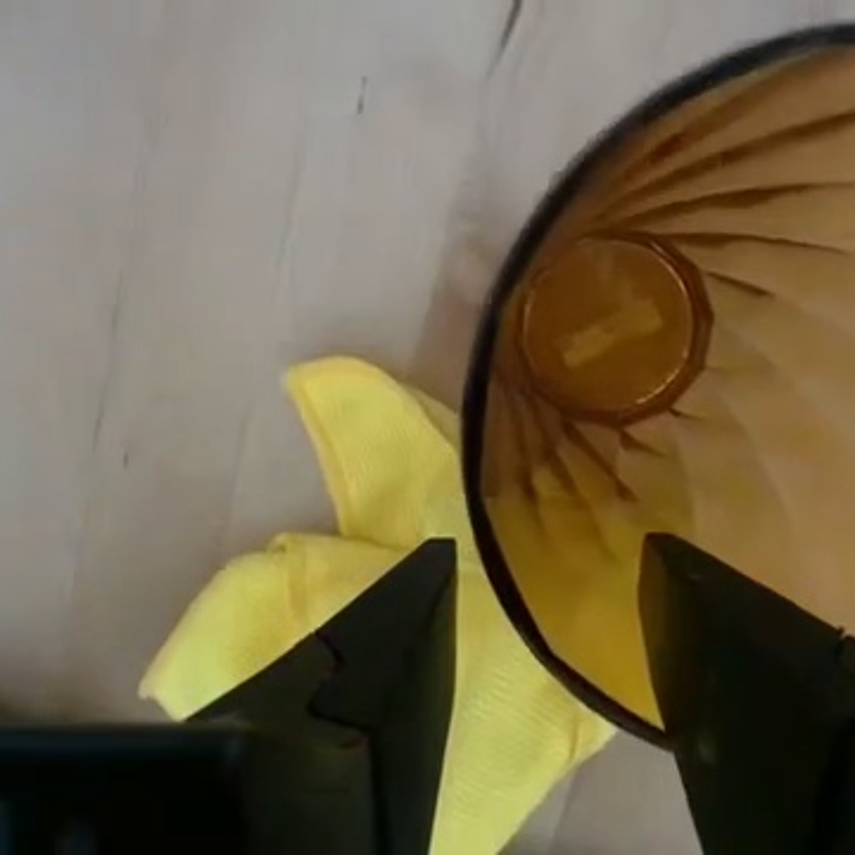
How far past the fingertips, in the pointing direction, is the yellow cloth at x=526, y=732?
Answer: 0.051 m.
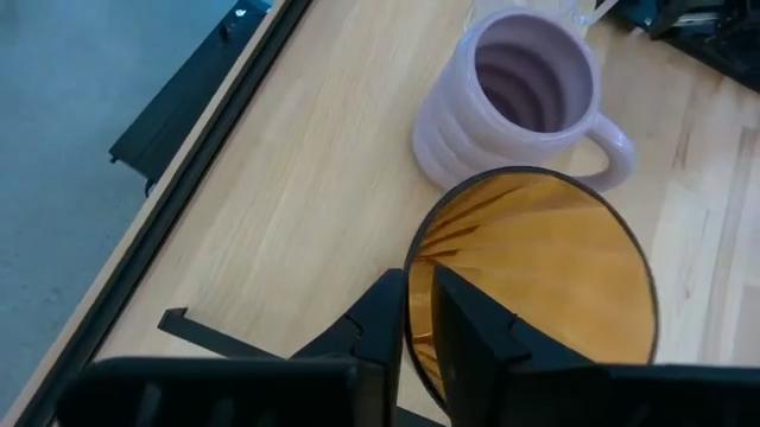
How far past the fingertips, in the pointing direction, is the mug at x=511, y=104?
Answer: 0.172 m.
